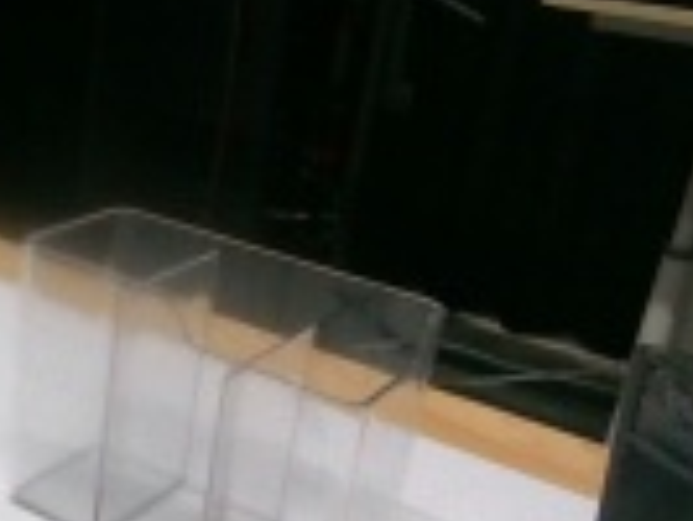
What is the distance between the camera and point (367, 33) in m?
1.805

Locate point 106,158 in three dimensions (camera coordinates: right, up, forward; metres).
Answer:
(-0.307, 0.134, 1.454)

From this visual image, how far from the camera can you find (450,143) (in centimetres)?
203.3

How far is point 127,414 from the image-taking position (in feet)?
1.193

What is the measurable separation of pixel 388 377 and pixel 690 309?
145.2 cm

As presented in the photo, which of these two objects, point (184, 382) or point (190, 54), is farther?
point (190, 54)

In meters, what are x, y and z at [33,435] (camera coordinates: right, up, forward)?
(-0.109, -0.061, 0.386)

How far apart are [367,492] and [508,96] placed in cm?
168.0

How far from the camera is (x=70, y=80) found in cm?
135.4

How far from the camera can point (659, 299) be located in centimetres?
176.1

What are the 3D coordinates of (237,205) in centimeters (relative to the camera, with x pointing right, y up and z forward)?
(-16.4, 8.1, 170.3)

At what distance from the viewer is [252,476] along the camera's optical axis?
347 mm

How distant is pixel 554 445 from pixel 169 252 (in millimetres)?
250

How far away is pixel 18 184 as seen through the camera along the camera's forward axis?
1389 mm

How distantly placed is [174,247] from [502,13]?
162.1cm

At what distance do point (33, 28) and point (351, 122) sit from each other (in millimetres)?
629

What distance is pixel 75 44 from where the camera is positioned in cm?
134.1

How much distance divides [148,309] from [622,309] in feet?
5.768

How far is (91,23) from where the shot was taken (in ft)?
4.368
